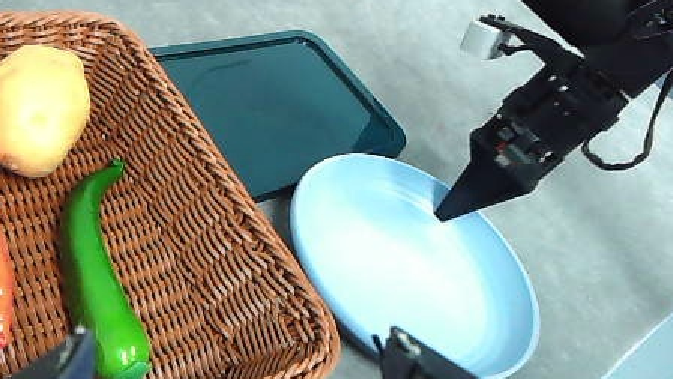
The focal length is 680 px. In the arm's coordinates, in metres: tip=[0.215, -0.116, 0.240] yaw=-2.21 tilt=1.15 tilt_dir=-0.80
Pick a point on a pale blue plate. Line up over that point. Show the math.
Pale blue plate: pixel (410, 259)
Going straight down, the gripper lands: below the picture
Error right in the picture: about 0.218 m
Error up in the picture: about 0.264 m
Picture right, in the arm's axes = (cos(yaw), sin(yaw)) = (cos(-2.21), sin(-2.21)) = (-0.597, -0.803)
Picture up, in the arm's axes = (-sin(yaw), cos(yaw)) = (0.803, -0.597)
Move = error right * picture right + error up * picture up = 0.218 * (-0.597, -0.803) + 0.264 * (0.803, -0.597) = (0.082, -0.333) m
New position = tip + move = (0.215, -0.116) + (0.082, -0.333) = (0.297, -0.449) m
Length of the move = sqrt(0.082^2 + (-0.333)^2) = 0.343 m
Lined up to begin with (within 0.02 m)? 0.343 >= 0.02, so no
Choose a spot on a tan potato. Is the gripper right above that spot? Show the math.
Tan potato: pixel (33, 109)
Going straight down, the gripper lands: below the picture
Error right in the picture: about -0.069 m
Error up in the picture: about 0.235 m
Picture right, in the arm's axes = (cos(yaw), sin(yaw)) = (cos(-2.21), sin(-2.21)) = (-0.597, -0.803)
Picture up, in the arm's axes = (-sin(yaw), cos(yaw)) = (0.803, -0.597)
Move = error right * picture right + error up * picture up = -0.069 * (-0.597, -0.803) + 0.235 * (0.803, -0.597) = (0.230, -0.085) m
New position = tip + move = (0.215, -0.116) + (0.230, -0.085) = (0.445, -0.201) m
Length of the move = sqrt(0.230^2 + (-0.085)^2) = 0.245 m
Lined up (within 0.02 m)? 0.245 >= 0.02, so no
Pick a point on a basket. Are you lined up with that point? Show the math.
Basket: pixel (244, 288)
Going straight down, the gripper lands: below the picture
Error right in the picture: about 0.068 m
Error up in the picture: about 0.172 m
Picture right, in the arm's axes = (cos(yaw), sin(yaw)) = (cos(-2.21), sin(-2.21)) = (-0.597, -0.803)
Picture up, in the arm's axes = (-sin(yaw), cos(yaw)) = (0.803, -0.597)
Move = error right * picture right + error up * picture up = 0.068 * (-0.597, -0.803) + 0.172 * (0.803, -0.597) = (0.098, -0.157) m
New position = tip + move = (0.215, -0.116) + (0.098, -0.157) = (0.313, -0.273) m
Length of the move = sqrt(0.098^2 + (-0.157)^2) = 0.185 m
Lined up (within 0.02 m)? 0.185 >= 0.02, so no
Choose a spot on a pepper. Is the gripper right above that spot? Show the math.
Pepper: pixel (96, 285)
Going straight down, the gripper lands: below the picture
Error right in the picture: about -0.016 m
Error up in the picture: about 0.146 m
Picture right, in the arm's axes = (cos(yaw), sin(yaw)) = (cos(-2.21), sin(-2.21)) = (-0.597, -0.803)
Picture up, in the arm's axes = (-sin(yaw), cos(yaw)) = (0.803, -0.597)
Move = error right * picture right + error up * picture up = -0.016 * (-0.597, -0.803) + 0.146 * (0.803, -0.597) = (0.127, -0.074) m
New position = tip + move = (0.215, -0.116) + (0.127, -0.074) = (0.342, -0.190) m
Length of the move = sqrt(0.127^2 + (-0.074)^2) = 0.147 m
Lined up (within 0.02 m)? 0.147 >= 0.02, so no
